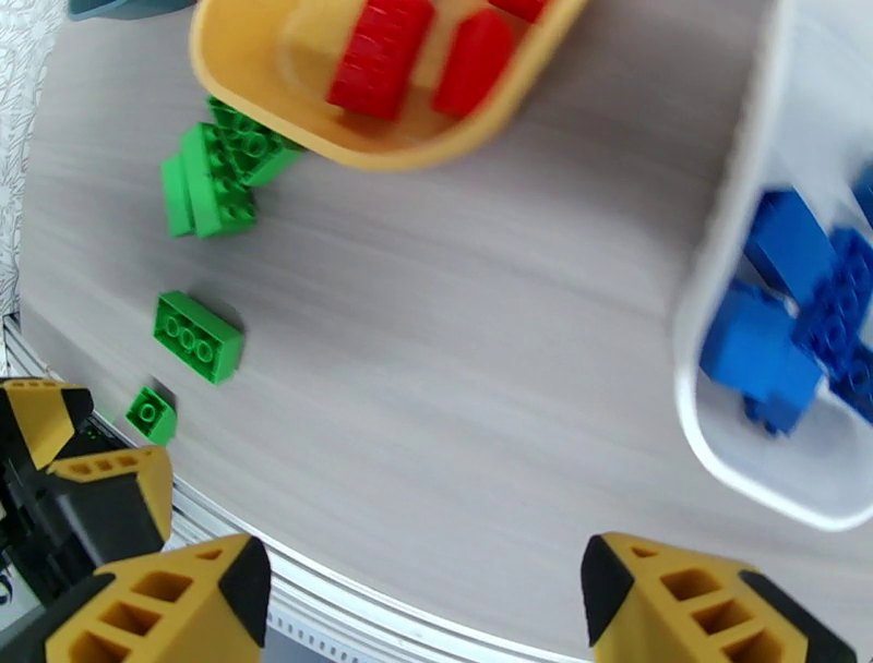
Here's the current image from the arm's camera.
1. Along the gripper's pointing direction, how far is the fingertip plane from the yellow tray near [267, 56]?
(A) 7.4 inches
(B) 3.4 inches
(A) 7.4 inches
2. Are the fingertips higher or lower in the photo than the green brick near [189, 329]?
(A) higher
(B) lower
(B) lower
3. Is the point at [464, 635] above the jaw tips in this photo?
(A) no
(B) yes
(A) no
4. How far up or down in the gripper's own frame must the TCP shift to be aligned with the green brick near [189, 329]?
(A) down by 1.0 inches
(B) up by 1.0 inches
(A) down by 1.0 inches
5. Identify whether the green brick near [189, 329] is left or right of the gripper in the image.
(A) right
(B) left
(B) left
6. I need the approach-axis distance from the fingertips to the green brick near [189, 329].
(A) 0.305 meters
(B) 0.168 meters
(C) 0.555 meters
(B) 0.168 meters
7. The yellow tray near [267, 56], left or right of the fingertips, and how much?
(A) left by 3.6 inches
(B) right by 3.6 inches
(A) left by 3.6 inches
